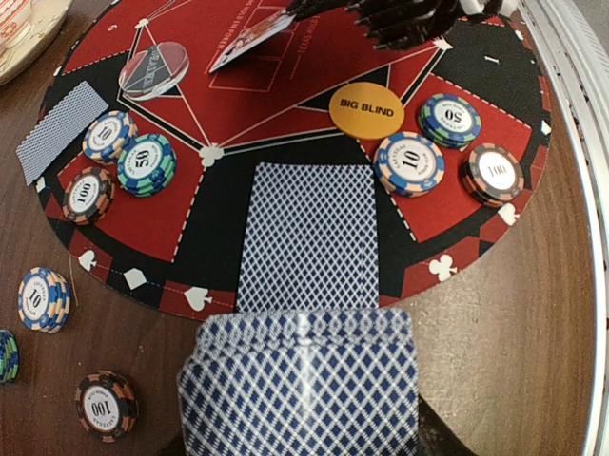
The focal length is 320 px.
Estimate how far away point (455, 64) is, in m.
0.211
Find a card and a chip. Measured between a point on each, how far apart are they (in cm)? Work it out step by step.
Card: at (278, 21), depth ≈ 17.5 cm
Chip: at (409, 161), depth ≈ 17.2 cm
Offset across the image ≈ 12.4 cm
Depth offset = 17.5 - 17.2 = 0.3 cm
Total distance = √(offset across the image² + depth offset²) = √(12.4² + 0.3²) = 12.4 cm
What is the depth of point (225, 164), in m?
0.185
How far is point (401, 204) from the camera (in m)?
0.174
